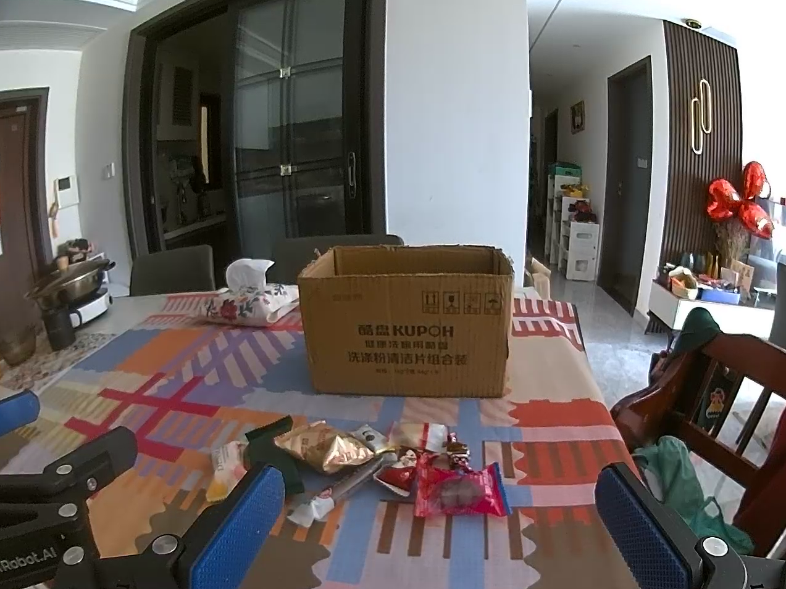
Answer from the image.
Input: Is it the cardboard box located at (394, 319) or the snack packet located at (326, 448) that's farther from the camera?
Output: The cardboard box.
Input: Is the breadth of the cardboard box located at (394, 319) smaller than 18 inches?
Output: Yep.
